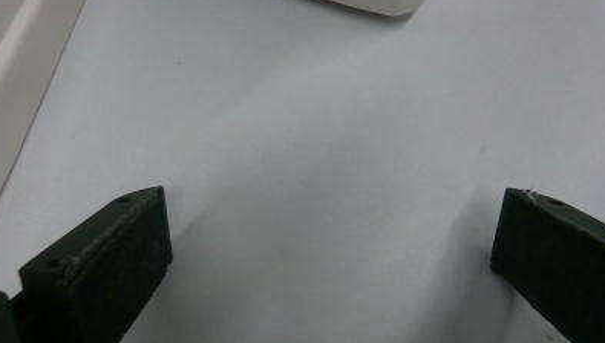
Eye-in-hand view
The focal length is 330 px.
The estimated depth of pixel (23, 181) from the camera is 11 centimetres.
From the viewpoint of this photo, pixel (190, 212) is 10 centimetres away.
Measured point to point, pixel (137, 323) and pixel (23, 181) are 6 centimetres apart.
